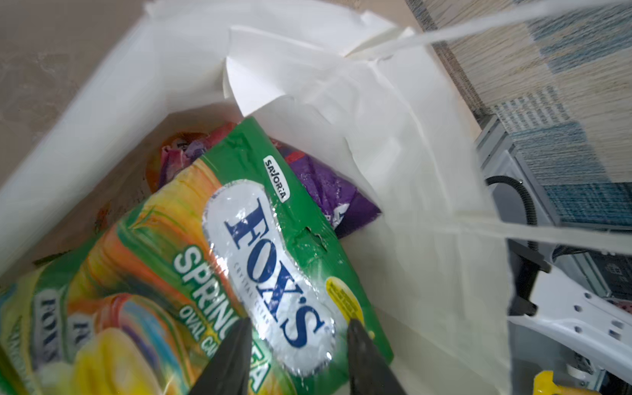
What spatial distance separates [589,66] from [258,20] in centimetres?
51.8

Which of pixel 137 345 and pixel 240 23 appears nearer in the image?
pixel 240 23

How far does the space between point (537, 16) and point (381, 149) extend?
444 millimetres

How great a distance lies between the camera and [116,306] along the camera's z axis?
99 millimetres

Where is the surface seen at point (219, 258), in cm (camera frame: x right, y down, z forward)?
(-4.3, 2.5, 11.0)

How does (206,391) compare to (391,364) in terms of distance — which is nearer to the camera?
(206,391)

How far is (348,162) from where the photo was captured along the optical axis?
141 mm

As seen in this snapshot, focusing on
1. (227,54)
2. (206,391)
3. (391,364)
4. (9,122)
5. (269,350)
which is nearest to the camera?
(206,391)

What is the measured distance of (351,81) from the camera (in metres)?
0.098

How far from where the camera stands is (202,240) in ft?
0.352

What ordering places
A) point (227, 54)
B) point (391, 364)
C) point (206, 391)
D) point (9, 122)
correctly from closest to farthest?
point (206, 391), point (227, 54), point (391, 364), point (9, 122)

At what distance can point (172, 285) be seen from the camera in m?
0.103

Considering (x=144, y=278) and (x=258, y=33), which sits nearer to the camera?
(x=258, y=33)

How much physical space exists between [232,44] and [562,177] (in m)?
0.662

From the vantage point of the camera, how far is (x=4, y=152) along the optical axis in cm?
22.1

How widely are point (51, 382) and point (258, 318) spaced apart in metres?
0.081

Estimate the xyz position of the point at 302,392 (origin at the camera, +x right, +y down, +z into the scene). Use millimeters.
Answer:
(-7, 82, 118)

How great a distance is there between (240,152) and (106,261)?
70 millimetres

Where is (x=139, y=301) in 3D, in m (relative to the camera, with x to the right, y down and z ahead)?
(-0.072, 0.040, 0.100)

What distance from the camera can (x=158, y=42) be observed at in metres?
0.070

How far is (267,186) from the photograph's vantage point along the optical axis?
123 mm

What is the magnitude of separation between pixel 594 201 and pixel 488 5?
39.3 cm

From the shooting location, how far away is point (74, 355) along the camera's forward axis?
0.096 m
